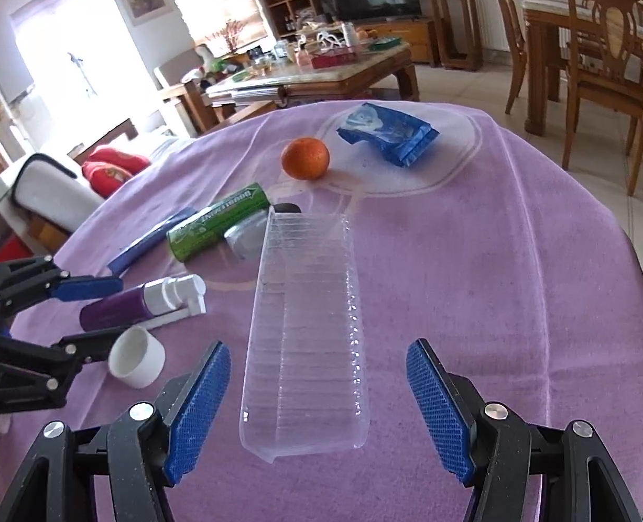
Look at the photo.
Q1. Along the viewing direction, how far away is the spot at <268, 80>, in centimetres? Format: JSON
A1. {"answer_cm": 180.5}

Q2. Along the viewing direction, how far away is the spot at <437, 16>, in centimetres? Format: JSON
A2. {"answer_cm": 227.9}

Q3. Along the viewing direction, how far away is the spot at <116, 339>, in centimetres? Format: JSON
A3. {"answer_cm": 16.6}

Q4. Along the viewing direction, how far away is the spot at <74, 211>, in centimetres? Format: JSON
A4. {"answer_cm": 75.1}

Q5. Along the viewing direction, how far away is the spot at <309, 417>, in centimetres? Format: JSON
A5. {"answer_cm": 12.9}

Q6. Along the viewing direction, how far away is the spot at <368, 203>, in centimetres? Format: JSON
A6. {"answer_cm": 21.7}

